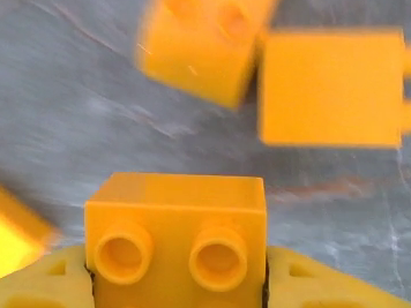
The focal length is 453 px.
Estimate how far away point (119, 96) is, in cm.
15.1
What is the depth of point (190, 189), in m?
0.089
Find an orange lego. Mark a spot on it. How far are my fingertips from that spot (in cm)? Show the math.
Where the fingertips would meet: at (189, 273), depth ≈ 9.3 cm
Orange lego: at (177, 217), depth ≈ 7.9 cm
Forward = object depth − fingertip depth = 7.9 − 9.3 = -1.4 cm
Right of the fingertips ≈ -0.2 cm
Down from the fingertips ≈ -1.5 cm
Distance = √(forward² + right² + down²) = √((-1.4)² + (-0.2)² + (-1.5)²) = 2.1 cm
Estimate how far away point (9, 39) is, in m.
0.157
